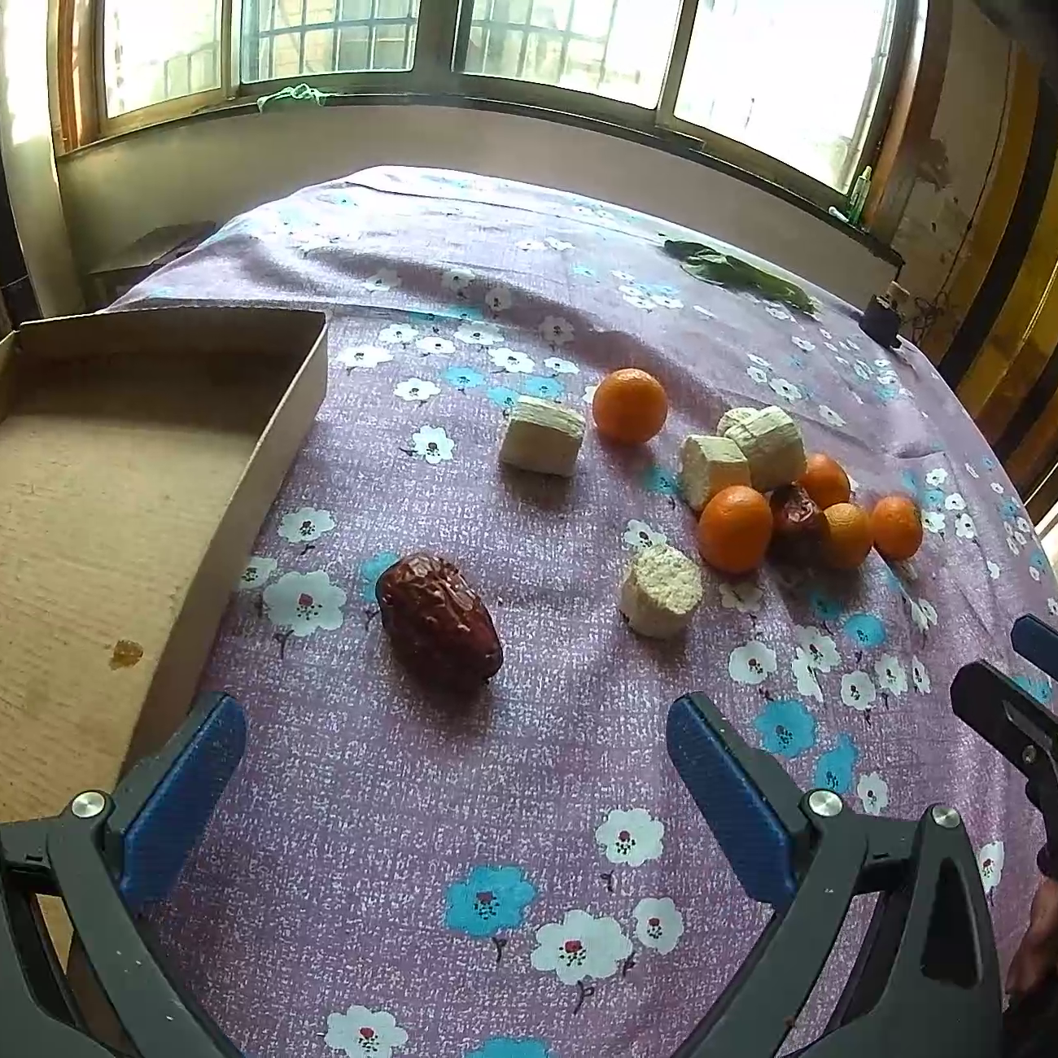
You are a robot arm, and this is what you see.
How wide must the gripper open to fit around the wrinkled red date at column 438, row 622? 1.2 inches
If you measured the wrinkled red date at column 438, row 622 with a tape, what would you get along its longest side? 1.7 inches
How far is it from the wrinkled red date at column 438, row 622 over to the cardboard box at column 102, row 541? 5.1 inches
